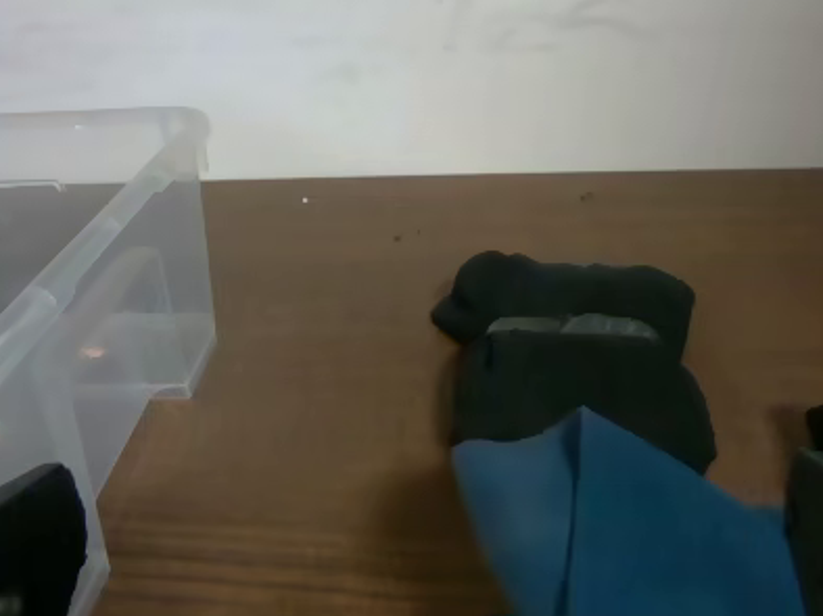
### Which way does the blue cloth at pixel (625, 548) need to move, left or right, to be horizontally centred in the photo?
left

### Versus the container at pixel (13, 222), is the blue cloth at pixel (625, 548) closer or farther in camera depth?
closer

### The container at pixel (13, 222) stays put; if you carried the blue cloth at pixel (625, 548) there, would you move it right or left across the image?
left

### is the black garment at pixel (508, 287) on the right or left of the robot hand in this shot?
right

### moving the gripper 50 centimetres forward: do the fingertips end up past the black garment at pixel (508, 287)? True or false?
true

